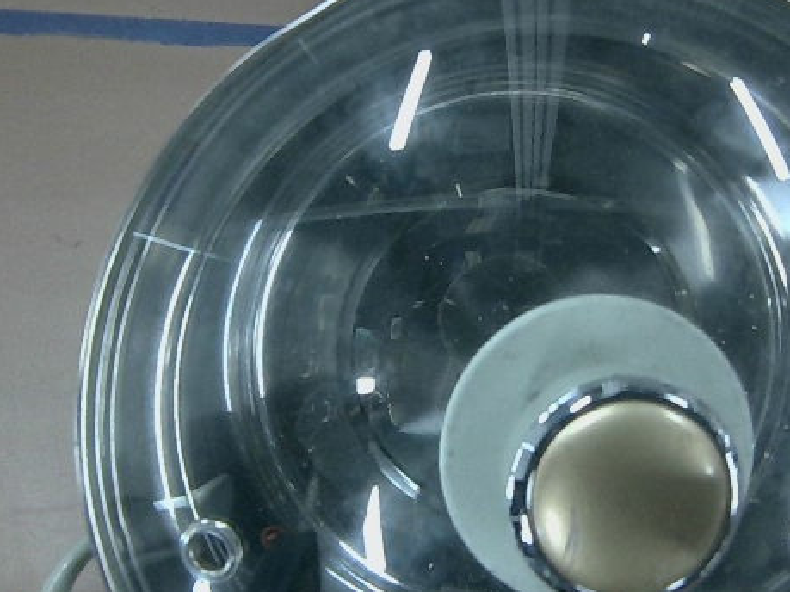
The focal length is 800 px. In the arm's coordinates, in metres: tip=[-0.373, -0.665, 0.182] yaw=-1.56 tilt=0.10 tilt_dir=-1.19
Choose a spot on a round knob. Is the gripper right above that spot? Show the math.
Round knob: pixel (629, 494)
Spot straight below the gripper: (556, 544)
Offset right in the image ≈ 0.011 m
Offset up in the image ≈ 0.015 m
Image right, in the arm's axes = (cos(yaw), sin(yaw)) = (cos(-1.56), sin(-1.56)) = (0.011, -1.000)
Image up, in the arm's axes = (-sin(yaw), cos(yaw)) = (1.000, 0.011)
Move = offset right * image right + offset up * image up = 0.011 * (0.011, -1.000) + 0.015 * (1.000, 0.011) = (0.015, -0.011) m
Target = tip + move = (-0.373, -0.665) + (0.015, -0.011) = (-0.358, -0.676) m
Length of the move = sqrt(0.015^2 + (-0.011)^2) = 0.019 m
Lined up (within 0.02 m)? 0.019 < 0.02, so yes
